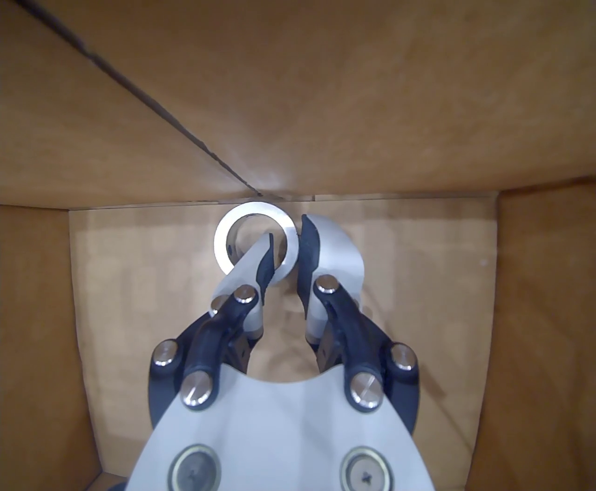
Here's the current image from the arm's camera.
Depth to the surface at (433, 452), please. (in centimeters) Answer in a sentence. Seen from the camera, the surface at (433, 452) lies at a depth of 13.5 centimeters.
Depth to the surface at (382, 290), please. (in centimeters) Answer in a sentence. Seen from the camera, the surface at (382, 290) lies at a depth of 13.2 centimeters.
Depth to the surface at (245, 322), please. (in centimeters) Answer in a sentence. Seen from the camera, the surface at (245, 322) lies at a depth of 7.9 centimeters.
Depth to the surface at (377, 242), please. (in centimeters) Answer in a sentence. Seen from the camera, the surface at (377, 242) lies at a depth of 13.0 centimeters.
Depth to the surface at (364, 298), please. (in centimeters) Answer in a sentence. Seen from the camera, the surface at (364, 298) lies at a depth of 13.3 centimeters.
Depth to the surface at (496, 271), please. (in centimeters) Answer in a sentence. Seen from the camera, the surface at (496, 271) lies at a depth of 12.7 centimeters.
